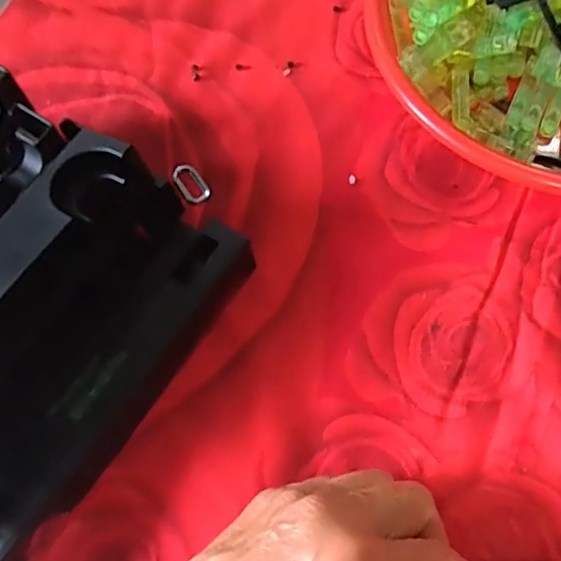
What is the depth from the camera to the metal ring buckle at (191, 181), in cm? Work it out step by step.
Edge pixels: (178, 164), (203, 203)
Real size across the view ≈ 2.7 cm
Apparent size = √((203 − 178)² + (203 − 164)²) = 46 px
Focal length ≈ 570 px
Distance from the camera = focal length × real size / apparent size = 570 × 2.7 / 46 = 33.5 cm
